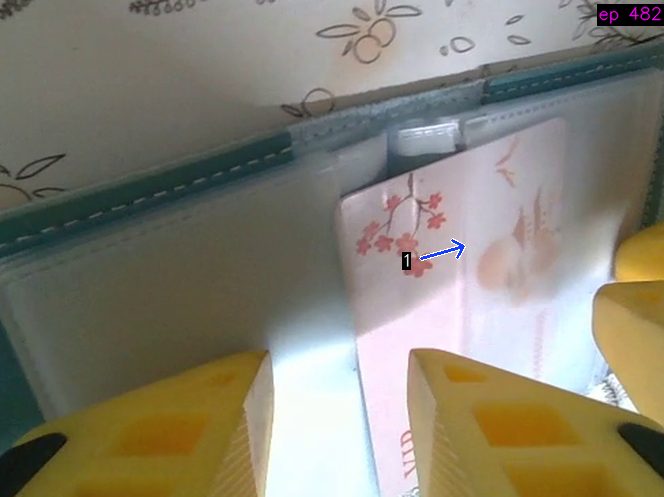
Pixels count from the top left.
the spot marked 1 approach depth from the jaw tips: 2.2 cm
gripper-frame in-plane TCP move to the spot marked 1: right by 2.5 cm; up by 1.2 cm
